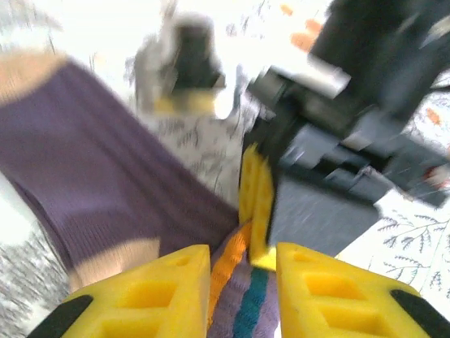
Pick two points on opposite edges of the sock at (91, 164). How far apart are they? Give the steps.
True size ≈ 7.8 cm
Edge pixels: (39, 220), (135, 119)
Size in the image = √((135 − 39)² + (220 − 119)²) = 139 px
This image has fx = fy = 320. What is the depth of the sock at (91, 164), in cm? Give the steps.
Distance = focal length × true size / size in the image = 320 × 7.8 / 139 = 18.0 cm
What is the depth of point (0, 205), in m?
0.164
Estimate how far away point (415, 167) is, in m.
0.115
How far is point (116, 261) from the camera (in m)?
0.156
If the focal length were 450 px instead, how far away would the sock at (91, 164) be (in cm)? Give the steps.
Distance = focal length × true size / size in the image = 450 × 7.8 / 139 = 25.3 cm
